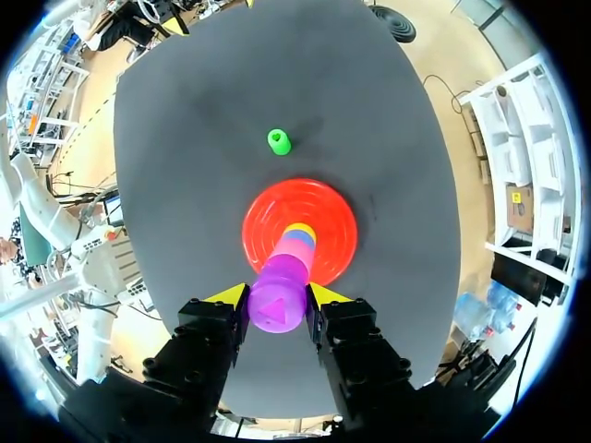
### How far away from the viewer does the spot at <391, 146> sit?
26.1 cm

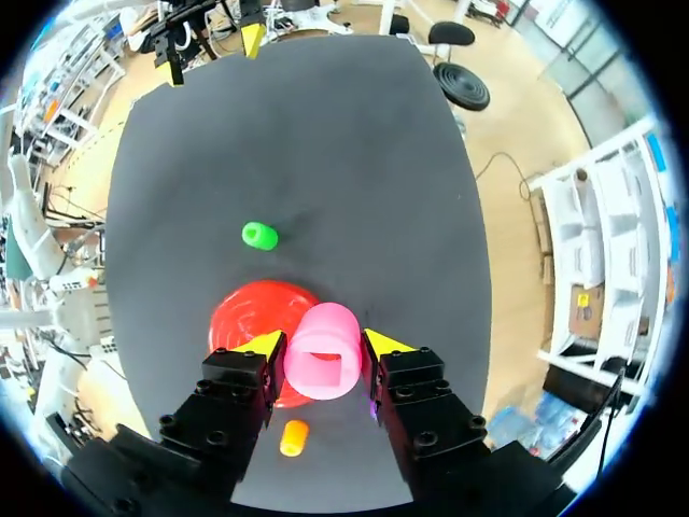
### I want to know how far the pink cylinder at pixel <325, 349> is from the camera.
8.3 cm

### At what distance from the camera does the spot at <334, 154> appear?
28.4 cm

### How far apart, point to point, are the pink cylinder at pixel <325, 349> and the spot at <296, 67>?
42.8 cm

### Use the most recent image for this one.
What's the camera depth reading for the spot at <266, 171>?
28.7 cm

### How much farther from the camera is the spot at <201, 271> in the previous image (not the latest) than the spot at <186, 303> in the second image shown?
4.4 cm

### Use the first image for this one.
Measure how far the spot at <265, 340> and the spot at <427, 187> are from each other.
40.1 cm

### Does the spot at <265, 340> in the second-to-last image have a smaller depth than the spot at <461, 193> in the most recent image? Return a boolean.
false

